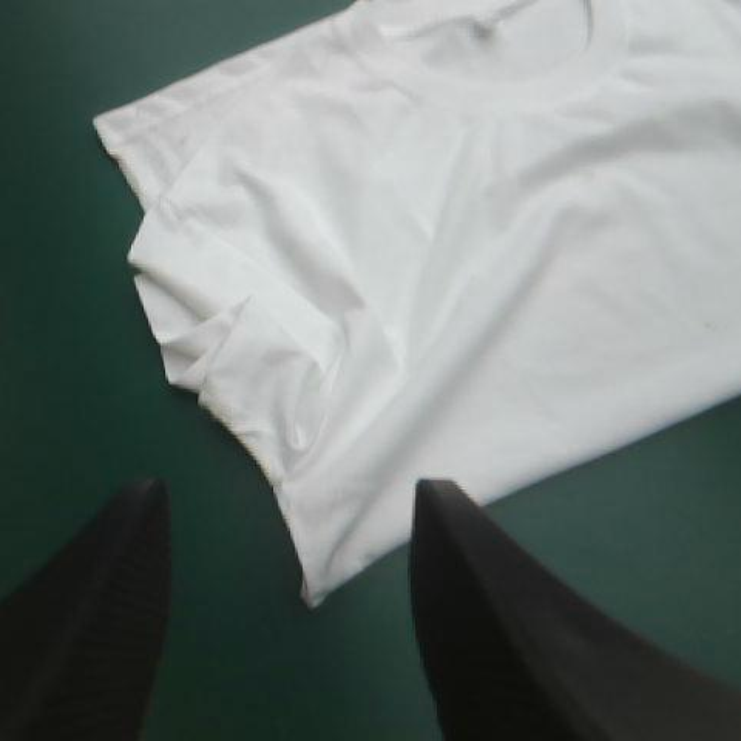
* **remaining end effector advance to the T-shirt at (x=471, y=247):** 32.6 centimeters
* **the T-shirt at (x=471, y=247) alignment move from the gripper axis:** right: 10.7 centimeters and down: 3.8 centimeters
